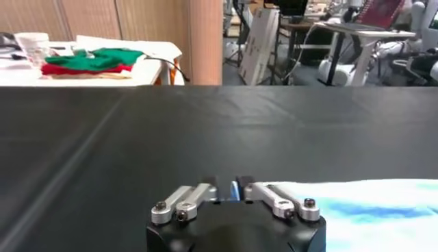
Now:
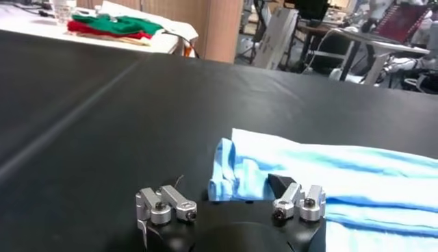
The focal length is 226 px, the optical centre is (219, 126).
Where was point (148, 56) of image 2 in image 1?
[131, 91]
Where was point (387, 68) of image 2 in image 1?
[375, 55]
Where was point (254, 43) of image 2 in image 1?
[240, 46]
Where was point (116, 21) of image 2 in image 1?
[92, 57]
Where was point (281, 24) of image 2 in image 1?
[264, 24]
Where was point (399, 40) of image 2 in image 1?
[383, 26]
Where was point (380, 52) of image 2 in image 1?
[367, 41]
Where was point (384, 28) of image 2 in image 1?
[366, 16]
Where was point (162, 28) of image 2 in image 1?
[143, 54]
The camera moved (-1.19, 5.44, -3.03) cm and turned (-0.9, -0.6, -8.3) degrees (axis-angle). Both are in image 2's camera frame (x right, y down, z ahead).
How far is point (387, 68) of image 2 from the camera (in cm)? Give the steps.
Same point in image 1: (375, 55)
Lens distortion: small
Without the rotation = (375, 55) rotated by (0.9, 0.6, 8.3) degrees = (388, 74)
Shift in y = 74 - 68 = 6 px, too small to triangulate
Depth by eye ≈ 180.5 cm
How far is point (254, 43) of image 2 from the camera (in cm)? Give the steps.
Same point in image 1: (240, 46)
Lens distortion: small
Without the rotation = (240, 46) rotated by (0.9, 0.6, 8.3) degrees = (254, 46)
Shift in y = 46 - 43 = 3 px, too small to triangulate
Depth by eye ≈ 352.5 cm
